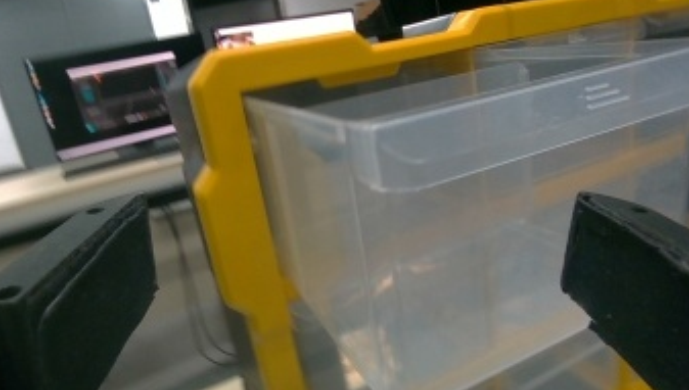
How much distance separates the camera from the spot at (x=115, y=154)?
1422 mm

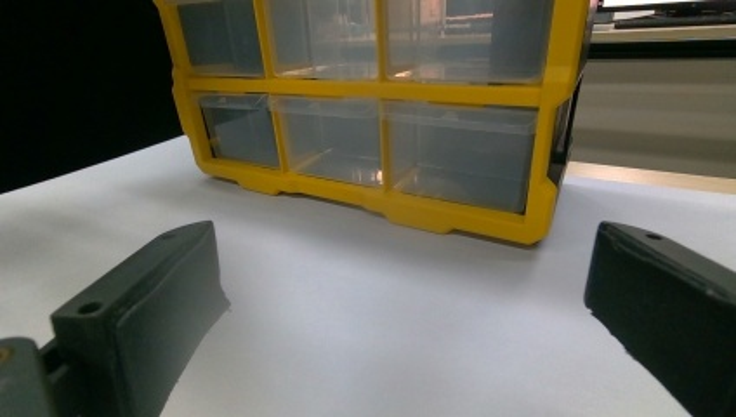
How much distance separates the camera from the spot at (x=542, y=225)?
274 mm

